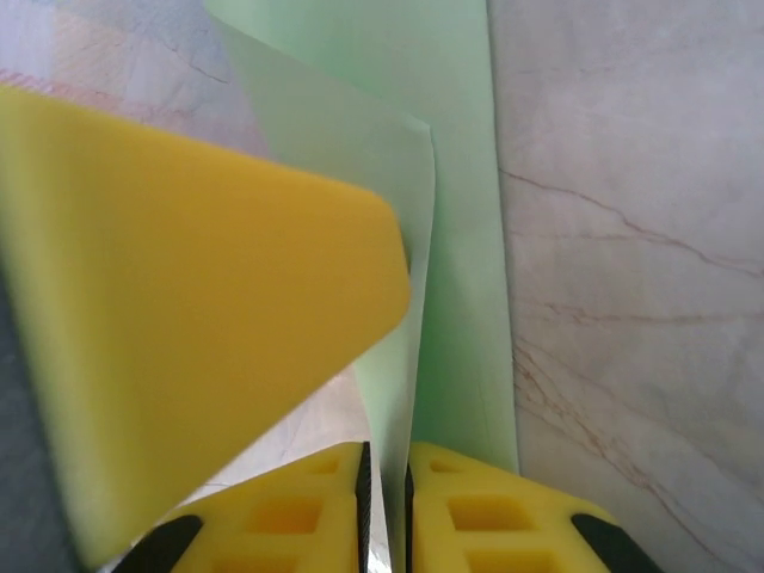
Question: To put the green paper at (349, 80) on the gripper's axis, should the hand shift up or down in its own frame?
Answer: up

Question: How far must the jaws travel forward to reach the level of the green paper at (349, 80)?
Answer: ~50 millimetres

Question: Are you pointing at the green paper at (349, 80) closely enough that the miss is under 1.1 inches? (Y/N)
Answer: N

